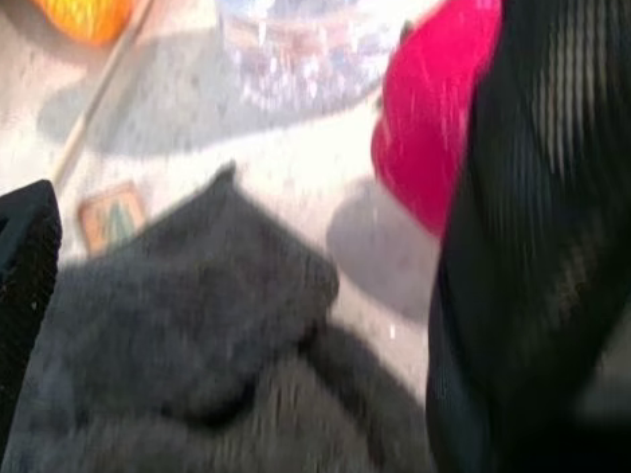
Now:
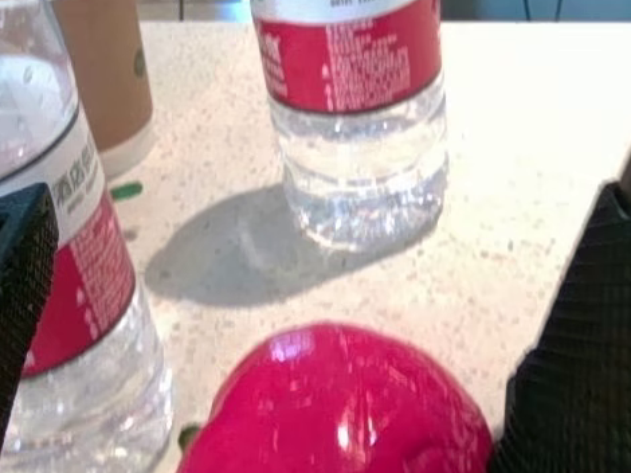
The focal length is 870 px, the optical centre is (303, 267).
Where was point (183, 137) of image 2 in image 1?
out of view
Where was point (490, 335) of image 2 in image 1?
out of view
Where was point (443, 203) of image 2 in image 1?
out of view
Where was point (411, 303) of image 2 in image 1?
out of view
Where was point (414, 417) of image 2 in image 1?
hidden
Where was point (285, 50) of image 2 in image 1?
out of view
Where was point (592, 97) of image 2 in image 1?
out of view
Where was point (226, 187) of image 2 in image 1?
out of view
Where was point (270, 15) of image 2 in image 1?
out of view
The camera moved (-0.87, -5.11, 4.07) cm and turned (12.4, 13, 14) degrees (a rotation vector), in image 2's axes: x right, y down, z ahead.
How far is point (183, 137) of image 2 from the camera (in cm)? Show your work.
Match in image 1: out of view, so can't triangulate
Depth ≈ 41.2 cm
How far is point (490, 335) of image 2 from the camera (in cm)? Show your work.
Match in image 1: out of view, so can't triangulate
Depth ≈ 29.5 cm
